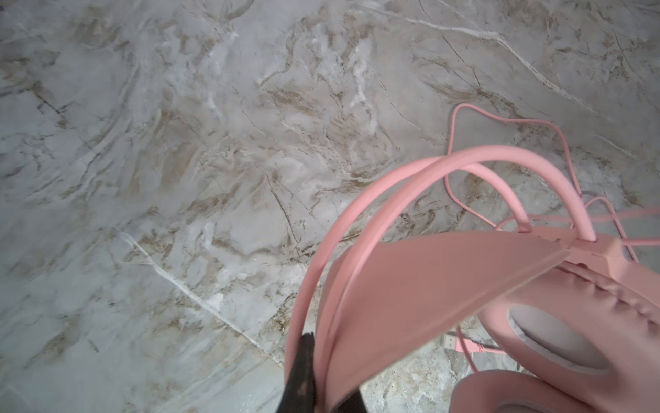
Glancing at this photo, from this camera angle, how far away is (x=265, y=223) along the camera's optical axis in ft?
0.934

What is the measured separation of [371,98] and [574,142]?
11.82 inches

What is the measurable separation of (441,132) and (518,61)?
174 mm

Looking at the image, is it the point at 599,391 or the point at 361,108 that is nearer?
the point at 599,391

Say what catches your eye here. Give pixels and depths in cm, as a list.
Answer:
- plug (451,339): 27.7 cm

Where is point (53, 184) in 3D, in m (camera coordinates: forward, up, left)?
(0.275, 0.038, 0.323)

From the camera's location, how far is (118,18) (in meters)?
0.316

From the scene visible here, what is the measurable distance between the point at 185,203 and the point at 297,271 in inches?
6.15

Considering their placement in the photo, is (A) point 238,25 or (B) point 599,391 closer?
(B) point 599,391

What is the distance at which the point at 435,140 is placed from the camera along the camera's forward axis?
0.320 m

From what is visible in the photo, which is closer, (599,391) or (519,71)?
(599,391)

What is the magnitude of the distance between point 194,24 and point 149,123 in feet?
0.485

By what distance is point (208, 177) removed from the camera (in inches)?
11.38

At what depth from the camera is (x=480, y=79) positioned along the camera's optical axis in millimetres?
341

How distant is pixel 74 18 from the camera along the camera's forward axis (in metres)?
0.312

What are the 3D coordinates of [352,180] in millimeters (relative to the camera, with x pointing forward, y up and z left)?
(301, 44, -35)

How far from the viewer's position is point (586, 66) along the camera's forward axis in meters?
0.359

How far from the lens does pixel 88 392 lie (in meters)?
0.243
